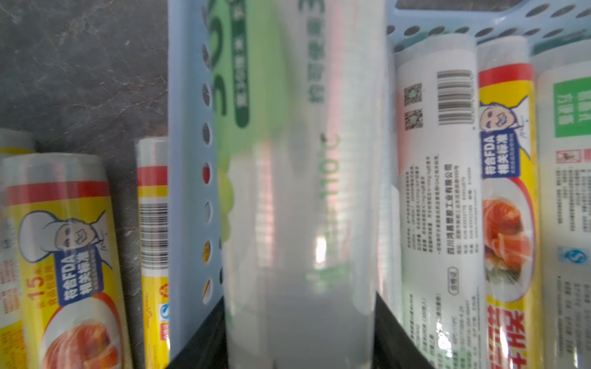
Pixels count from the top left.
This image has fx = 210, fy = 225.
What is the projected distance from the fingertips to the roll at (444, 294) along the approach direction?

11 millimetres.

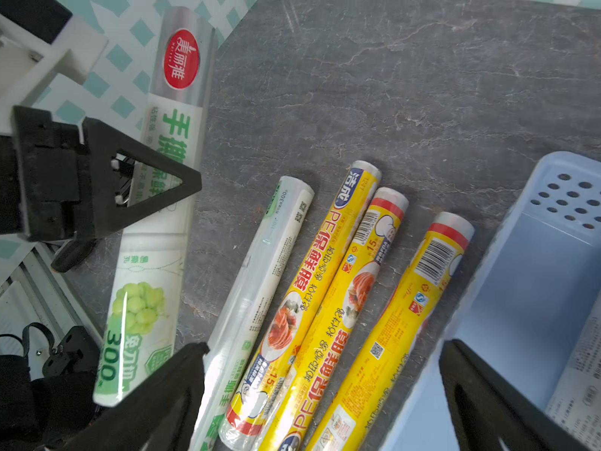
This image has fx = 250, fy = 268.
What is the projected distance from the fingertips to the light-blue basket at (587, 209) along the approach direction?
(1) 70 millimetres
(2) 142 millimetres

2

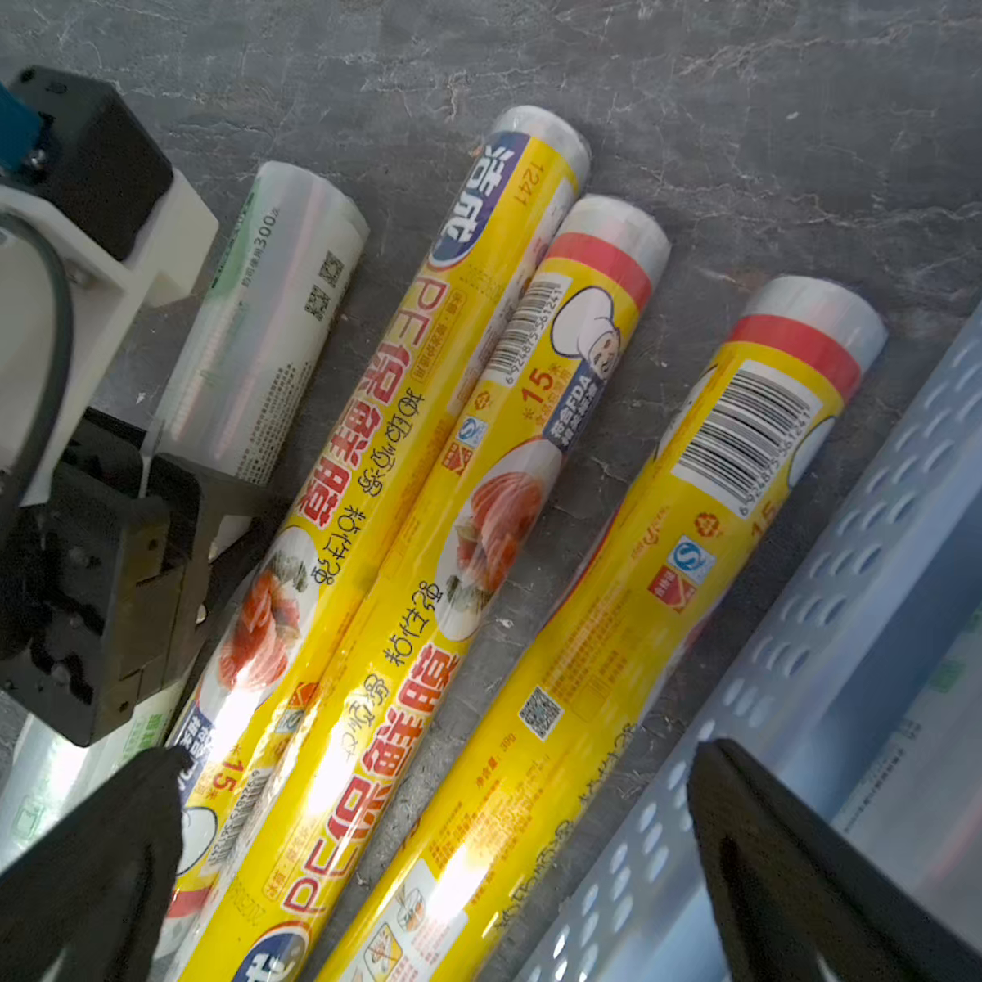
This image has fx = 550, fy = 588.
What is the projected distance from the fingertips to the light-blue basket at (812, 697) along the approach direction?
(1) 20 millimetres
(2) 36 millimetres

1

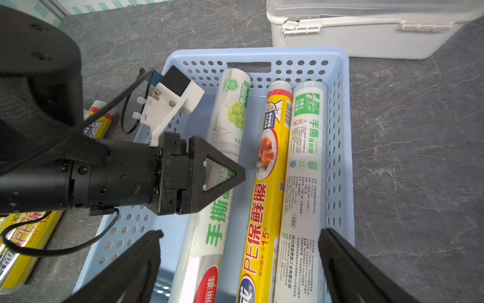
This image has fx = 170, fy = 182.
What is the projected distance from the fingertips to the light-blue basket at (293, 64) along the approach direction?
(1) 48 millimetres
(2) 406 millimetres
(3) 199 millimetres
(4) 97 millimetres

3

